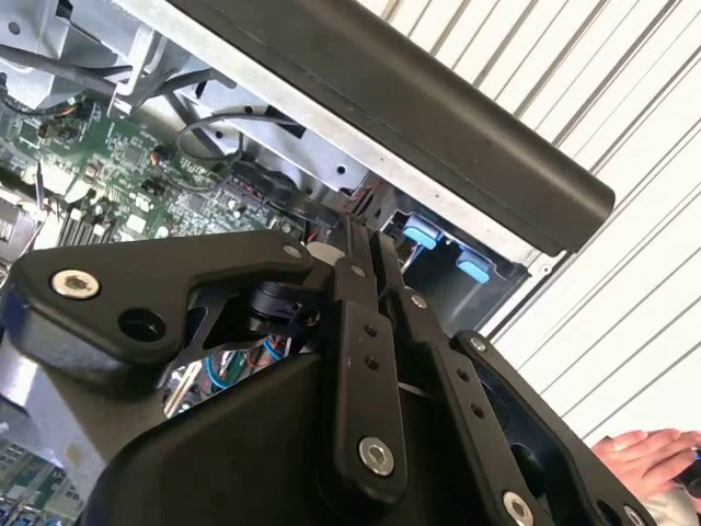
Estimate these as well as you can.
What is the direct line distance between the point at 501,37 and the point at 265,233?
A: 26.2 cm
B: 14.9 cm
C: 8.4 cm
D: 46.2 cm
A
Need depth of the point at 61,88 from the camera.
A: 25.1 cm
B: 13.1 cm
A
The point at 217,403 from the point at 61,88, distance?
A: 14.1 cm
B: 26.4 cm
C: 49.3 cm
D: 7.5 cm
B
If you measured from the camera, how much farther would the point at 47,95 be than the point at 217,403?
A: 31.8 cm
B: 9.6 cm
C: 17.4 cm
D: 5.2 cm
C
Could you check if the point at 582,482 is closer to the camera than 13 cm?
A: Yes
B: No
A
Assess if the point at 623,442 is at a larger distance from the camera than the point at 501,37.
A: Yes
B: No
A
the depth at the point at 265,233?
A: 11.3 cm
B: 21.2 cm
A
